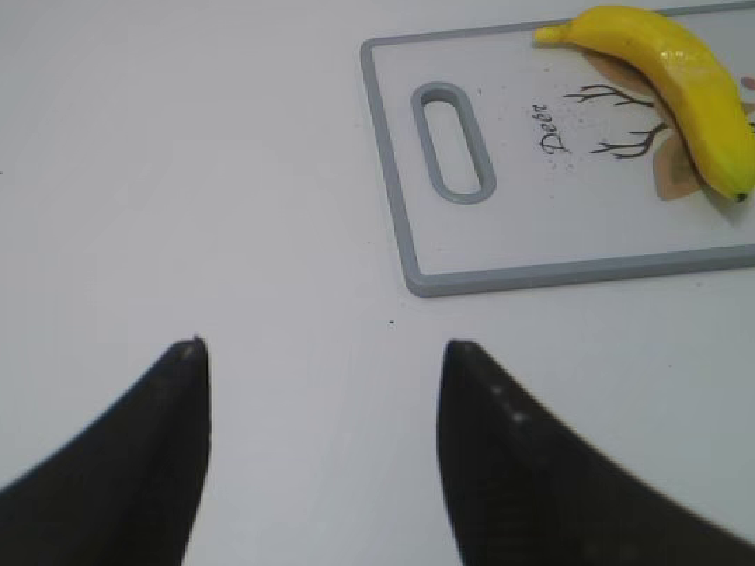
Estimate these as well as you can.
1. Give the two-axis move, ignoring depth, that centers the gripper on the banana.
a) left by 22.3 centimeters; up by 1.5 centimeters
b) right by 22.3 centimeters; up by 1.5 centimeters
b
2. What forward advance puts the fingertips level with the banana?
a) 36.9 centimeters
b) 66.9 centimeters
a
